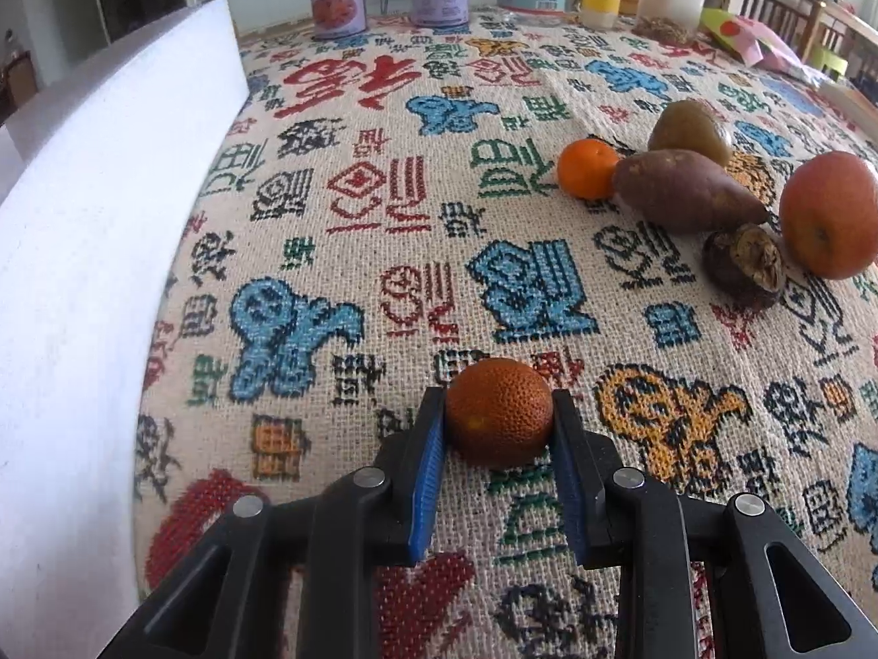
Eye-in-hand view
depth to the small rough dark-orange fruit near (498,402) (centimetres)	10.4
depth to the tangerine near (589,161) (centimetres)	18.3
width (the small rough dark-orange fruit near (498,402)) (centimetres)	2.9
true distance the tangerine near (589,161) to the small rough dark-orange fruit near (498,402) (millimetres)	128
